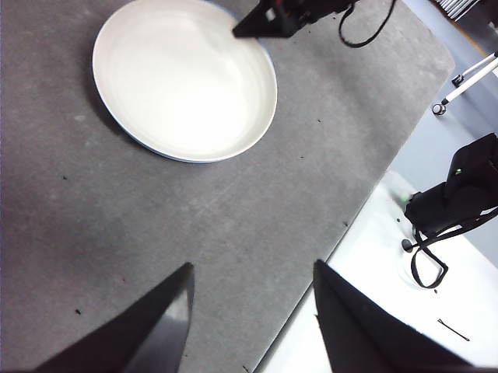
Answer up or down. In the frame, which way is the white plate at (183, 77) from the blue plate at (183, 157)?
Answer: up
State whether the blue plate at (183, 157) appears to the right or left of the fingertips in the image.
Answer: left
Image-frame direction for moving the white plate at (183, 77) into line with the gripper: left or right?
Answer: right
